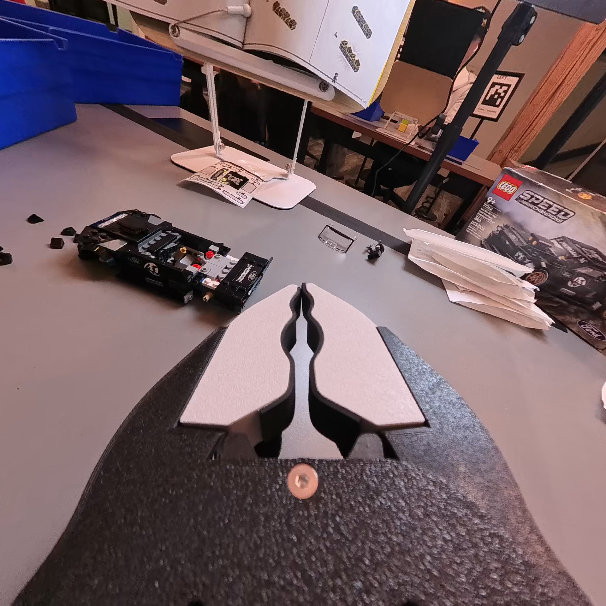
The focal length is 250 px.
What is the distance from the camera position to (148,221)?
0.249 meters

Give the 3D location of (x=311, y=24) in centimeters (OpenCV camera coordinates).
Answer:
(0.9, -31.3, 28.6)

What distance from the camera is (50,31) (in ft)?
1.326

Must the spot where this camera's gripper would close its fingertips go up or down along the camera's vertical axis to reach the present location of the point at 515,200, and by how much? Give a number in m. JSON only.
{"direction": "up", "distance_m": 0.149}

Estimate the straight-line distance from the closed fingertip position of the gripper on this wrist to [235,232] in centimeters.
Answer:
21.7

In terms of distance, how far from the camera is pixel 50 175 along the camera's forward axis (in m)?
0.304

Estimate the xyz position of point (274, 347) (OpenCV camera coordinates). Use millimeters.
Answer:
(-10, 15, 87)

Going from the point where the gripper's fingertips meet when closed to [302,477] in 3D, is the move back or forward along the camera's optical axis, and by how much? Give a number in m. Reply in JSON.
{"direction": "back", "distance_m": 0.092}

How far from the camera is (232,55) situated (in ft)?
1.023

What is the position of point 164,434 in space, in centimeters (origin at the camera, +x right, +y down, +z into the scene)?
(-3.3, 3.2, 6.1)

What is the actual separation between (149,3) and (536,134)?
259.1 centimetres

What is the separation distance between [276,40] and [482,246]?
430 mm

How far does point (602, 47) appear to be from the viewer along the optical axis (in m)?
1.546

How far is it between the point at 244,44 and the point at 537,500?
1.761 ft

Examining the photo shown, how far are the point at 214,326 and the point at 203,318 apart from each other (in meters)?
0.012

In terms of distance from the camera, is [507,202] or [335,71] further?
[507,202]

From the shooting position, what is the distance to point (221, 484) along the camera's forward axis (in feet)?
0.160

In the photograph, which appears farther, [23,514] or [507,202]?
[507,202]

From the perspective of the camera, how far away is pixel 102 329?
0.618 ft

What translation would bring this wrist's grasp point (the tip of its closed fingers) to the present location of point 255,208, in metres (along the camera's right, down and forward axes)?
(-0.072, -0.135, 0.240)

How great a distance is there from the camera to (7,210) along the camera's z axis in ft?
0.807

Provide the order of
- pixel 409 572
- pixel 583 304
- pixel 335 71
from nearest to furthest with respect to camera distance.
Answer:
pixel 409 572
pixel 335 71
pixel 583 304

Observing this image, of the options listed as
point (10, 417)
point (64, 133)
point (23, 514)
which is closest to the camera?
point (23, 514)

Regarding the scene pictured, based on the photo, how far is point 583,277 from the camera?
1.139ft

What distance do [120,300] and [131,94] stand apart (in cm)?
61.2

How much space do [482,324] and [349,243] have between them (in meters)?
0.208

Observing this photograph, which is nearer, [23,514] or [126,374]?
[23,514]
